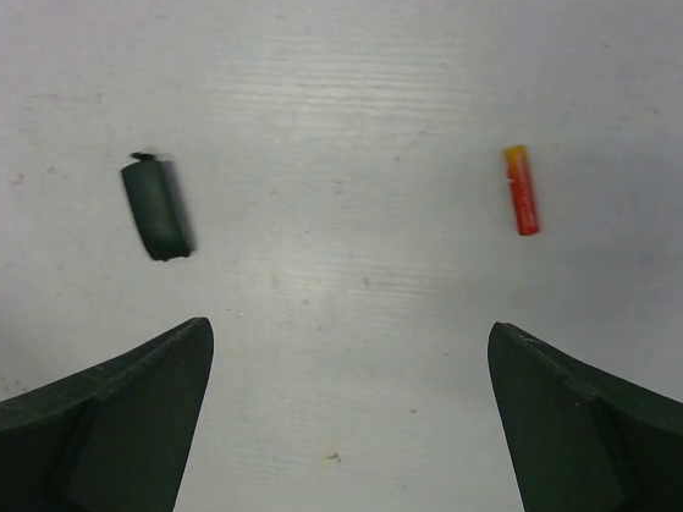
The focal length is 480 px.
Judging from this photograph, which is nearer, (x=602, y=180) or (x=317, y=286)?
(x=602, y=180)

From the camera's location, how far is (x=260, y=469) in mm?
313

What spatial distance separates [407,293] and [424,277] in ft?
0.043

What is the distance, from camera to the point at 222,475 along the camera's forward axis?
32.2 centimetres

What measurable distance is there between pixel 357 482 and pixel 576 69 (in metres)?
0.260

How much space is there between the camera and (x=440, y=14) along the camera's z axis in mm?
226

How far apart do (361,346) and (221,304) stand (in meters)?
0.088

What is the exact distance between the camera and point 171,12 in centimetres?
25.8

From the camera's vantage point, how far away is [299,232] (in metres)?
0.269

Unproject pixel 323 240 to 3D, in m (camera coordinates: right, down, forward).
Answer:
(-0.010, -0.009, 0.266)

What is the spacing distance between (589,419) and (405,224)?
177 millimetres

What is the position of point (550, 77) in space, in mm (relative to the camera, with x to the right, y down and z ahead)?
(97, -83, 220)

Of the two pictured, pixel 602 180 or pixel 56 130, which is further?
pixel 56 130

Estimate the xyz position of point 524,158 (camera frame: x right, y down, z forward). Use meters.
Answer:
(0.089, -0.047, 0.230)

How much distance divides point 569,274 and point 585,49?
105mm

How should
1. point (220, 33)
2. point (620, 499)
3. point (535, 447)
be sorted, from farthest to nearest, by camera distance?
1. point (220, 33)
2. point (535, 447)
3. point (620, 499)

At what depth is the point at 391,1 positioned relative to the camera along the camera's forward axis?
0.756 ft

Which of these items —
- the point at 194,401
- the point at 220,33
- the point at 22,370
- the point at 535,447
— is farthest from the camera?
the point at 22,370

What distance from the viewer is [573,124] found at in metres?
0.222

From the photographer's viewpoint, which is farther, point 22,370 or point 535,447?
point 22,370

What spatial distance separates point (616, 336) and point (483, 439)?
0.303 feet

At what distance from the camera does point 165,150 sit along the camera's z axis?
0.910ft

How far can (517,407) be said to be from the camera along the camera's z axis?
11.8 cm
